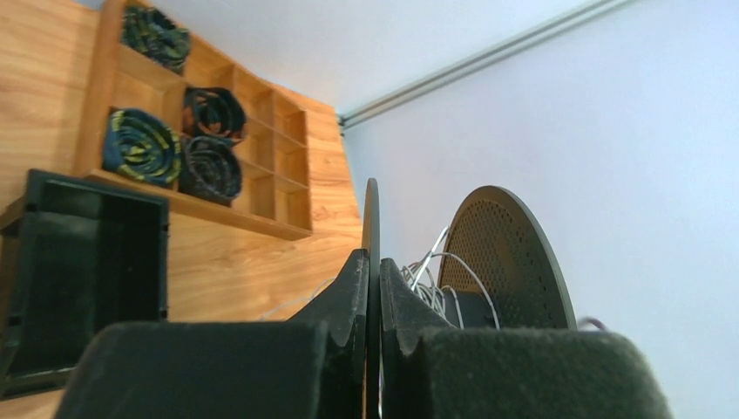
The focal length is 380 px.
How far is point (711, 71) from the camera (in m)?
0.663
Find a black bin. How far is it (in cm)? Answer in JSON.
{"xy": [83, 229], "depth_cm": 39.6}
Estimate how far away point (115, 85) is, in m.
0.466
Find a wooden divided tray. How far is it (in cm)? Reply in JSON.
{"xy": [132, 83], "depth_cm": 48.5}
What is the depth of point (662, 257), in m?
0.690
